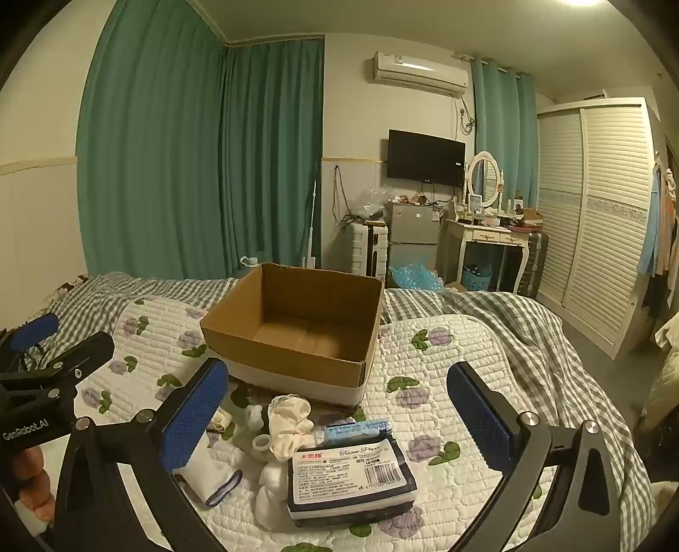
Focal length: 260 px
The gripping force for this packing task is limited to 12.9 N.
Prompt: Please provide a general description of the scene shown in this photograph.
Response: The photograph shows a bedroom in which an open cardboard box and several small items, including a packaged product and pale fabric articles, rest on a bed with a floral quilt. Green curtains, a wall-mounted television, an air conditioner, a dressing table with a mirror and a white louvred wardrobe are visible in the background.

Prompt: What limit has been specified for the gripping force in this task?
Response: The gripping force is limited to 12.9 N.

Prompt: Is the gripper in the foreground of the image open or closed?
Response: The gripper is open.

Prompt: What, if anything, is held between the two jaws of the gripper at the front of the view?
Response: The gripper is not holding anything between its jaws.

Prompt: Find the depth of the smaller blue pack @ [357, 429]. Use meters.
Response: ~0.25m

